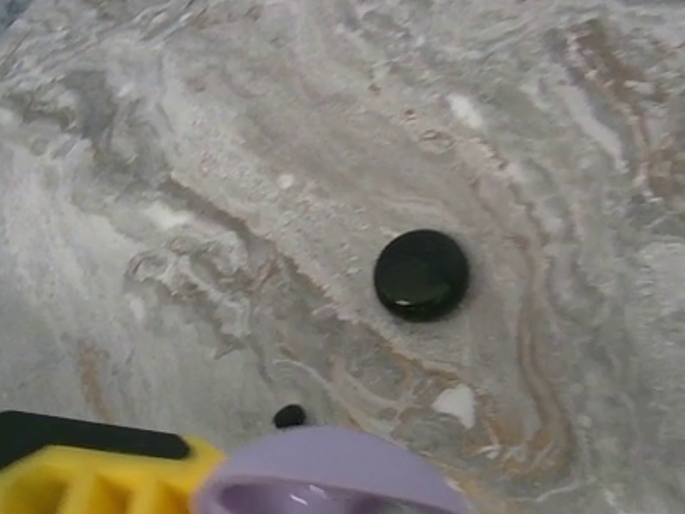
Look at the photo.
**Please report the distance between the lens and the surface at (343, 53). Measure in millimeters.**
Approximately 454 mm.

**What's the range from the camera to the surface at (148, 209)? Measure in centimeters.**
Approximately 43.9 cm.

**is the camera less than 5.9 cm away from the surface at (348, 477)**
No.

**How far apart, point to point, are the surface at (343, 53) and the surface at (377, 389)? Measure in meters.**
Approximately 0.239 m.

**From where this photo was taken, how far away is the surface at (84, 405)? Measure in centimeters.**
Approximately 37.5 cm.

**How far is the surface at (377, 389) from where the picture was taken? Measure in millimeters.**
Approximately 322 mm.

